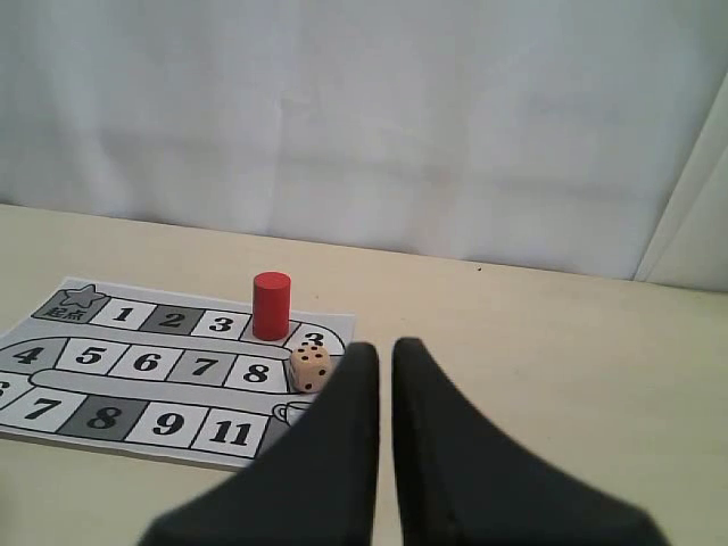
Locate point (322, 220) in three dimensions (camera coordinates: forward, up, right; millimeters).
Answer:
(718, 41, -52)

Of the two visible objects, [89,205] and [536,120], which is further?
[89,205]

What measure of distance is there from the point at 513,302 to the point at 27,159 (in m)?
0.621

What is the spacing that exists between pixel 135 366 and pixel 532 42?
1.647ft

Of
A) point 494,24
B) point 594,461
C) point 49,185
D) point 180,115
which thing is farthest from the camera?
point 49,185

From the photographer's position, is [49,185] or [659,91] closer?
[659,91]

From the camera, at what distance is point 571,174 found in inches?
26.01

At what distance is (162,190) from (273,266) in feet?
0.619

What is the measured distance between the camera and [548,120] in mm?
633

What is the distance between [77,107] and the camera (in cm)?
67.4

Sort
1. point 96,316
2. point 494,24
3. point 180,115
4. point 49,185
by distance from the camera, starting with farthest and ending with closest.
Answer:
1. point 49,185
2. point 180,115
3. point 494,24
4. point 96,316

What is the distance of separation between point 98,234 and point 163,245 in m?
0.080

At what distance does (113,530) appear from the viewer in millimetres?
331

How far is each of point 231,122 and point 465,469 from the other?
64.7 cm

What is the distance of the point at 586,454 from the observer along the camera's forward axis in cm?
42.8

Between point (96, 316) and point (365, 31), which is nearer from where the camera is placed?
point (96, 316)

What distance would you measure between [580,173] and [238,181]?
0.413 metres

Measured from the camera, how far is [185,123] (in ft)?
2.205

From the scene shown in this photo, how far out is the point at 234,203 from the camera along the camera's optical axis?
0.717m

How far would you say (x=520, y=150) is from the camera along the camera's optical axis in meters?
0.652

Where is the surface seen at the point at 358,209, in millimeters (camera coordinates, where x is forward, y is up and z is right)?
(706, 53, -5)

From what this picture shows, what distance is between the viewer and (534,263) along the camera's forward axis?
2.362ft

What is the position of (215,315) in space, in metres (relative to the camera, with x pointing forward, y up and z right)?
(0.550, -0.063, -0.144)
